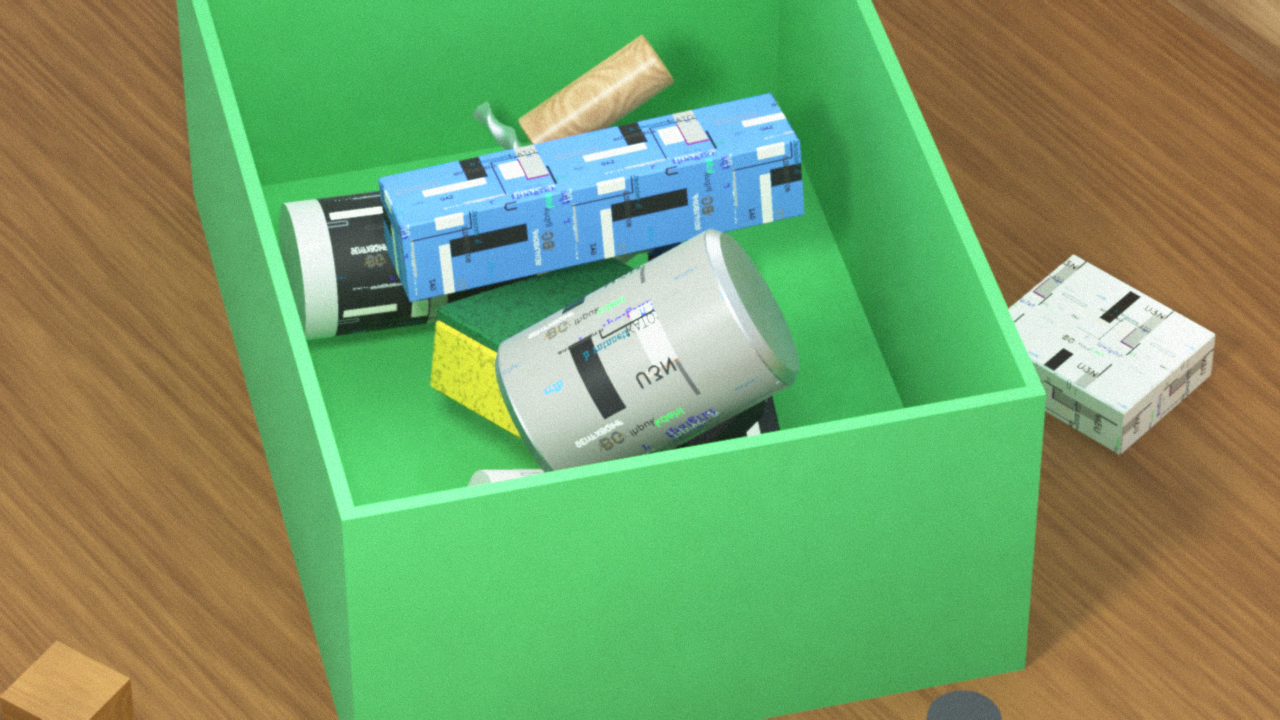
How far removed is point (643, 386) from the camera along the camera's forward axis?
2018 mm

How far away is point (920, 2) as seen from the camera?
2.487 m

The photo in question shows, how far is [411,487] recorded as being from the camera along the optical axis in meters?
2.234

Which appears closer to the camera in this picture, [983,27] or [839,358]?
[839,358]

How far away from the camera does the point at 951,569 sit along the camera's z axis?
2.098 meters

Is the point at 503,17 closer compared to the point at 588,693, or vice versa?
the point at 588,693

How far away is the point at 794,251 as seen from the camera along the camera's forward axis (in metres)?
2.348

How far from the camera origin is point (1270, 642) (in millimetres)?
2167

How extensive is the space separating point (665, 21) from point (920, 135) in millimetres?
254

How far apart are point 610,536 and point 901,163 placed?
0.262 meters

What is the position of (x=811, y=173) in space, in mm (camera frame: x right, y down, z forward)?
(84, -91, 2379)

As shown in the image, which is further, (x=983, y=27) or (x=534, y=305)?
(x=983, y=27)

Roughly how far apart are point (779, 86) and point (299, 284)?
302 millimetres

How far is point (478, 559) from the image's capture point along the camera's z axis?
6.631 feet

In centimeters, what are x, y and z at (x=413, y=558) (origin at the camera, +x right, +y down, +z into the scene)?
(-9.3, 8.2, 201.1)

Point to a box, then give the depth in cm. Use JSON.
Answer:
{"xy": [591, 196], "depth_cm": 218.2}

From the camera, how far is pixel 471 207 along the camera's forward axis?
217.1cm

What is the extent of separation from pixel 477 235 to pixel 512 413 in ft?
0.539
